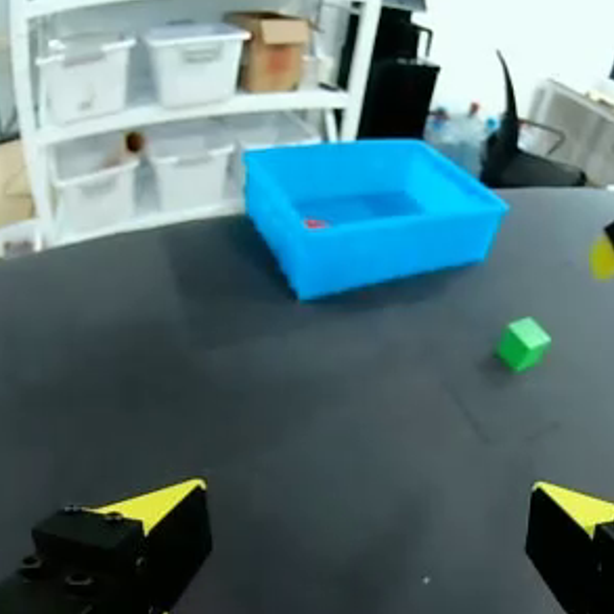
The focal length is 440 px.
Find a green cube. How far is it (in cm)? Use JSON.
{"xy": [522, 344], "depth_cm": 34.8}
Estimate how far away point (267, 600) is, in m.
0.20
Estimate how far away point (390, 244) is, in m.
0.38
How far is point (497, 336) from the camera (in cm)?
39.1
